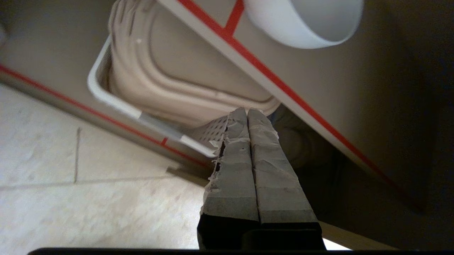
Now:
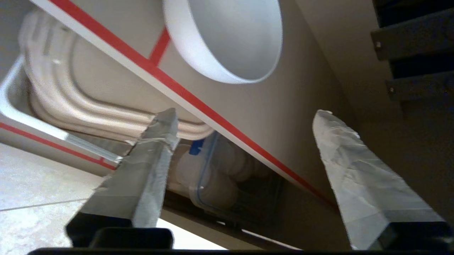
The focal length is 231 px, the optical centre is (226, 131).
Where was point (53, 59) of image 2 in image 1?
[136, 38]
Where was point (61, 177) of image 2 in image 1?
[131, 157]
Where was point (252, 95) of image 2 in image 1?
[321, 68]
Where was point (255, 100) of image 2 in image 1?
[324, 72]
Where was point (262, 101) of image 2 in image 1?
[330, 75]
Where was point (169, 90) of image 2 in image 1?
[243, 59]
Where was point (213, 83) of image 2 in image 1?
[283, 53]
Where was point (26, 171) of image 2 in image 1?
[103, 150]
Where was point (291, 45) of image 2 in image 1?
[361, 14]
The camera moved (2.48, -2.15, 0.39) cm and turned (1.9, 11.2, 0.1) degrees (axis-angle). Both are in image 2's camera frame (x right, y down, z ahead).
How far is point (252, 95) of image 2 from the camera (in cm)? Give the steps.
Same point in image 1: (321, 68)
Lens distortion: small
Corrected for the turn = (321, 68) rotated by (-1.9, -11.2, -0.1) degrees = (271, 79)
Shift in x = 271 − 252 = 19 px
Pixels from centre = 271 − 226 = 45 px
Depth = (focal length × move right − pixels from centre × move ahead) / shift = (231 × 2.48 − 45 × 0.39) / 19 = (572.88 − 17.55) / 19 = 555.33 / 19 = 29.2 cm
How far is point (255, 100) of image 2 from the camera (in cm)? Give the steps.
Same point in image 1: (324, 72)
Lens distortion: small
Corrected for the turn = (324, 72) rotated by (-1.9, -11.2, -0.1) degrees = (274, 83)
Shift in x = 274 − 255 = 19 px
Pixels from centre = 274 − 226 = 48 px
Depth = (focal length × move right − pixels from centre × move ahead) / shift = (231 × 2.48 − 48 × 0.39) / 19 = (572.88 − 18.72) / 19 = 554.16 / 19 = 29.2 cm
